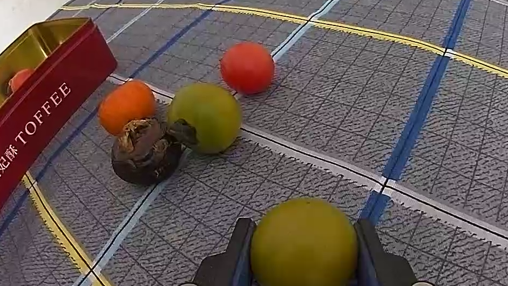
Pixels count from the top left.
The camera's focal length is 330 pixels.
If the orange at 130,101 is to end up where the yellow-green fruit at 304,243 is now, must it go left or right in the camera view?
a: right
b: left
Answer: a
If the photo were mistakenly rotated 180 degrees and then flipped left-to-right, which side of centre would the orange at 130,101 be on, right or left?
a: right
b: left
Answer: b
Were the photo printed and hung upside down on a wall, which of the red fruit at 246,65 or the yellow-green fruit at 304,243 would be seen nearer the floor?
a: the yellow-green fruit
b: the red fruit
Answer: b
With a dark bar growing down from the image's top, would the yellow-green fruit at 304,243 stay uncovered longer than the orange at 130,101?
a: no
b: yes
Answer: b
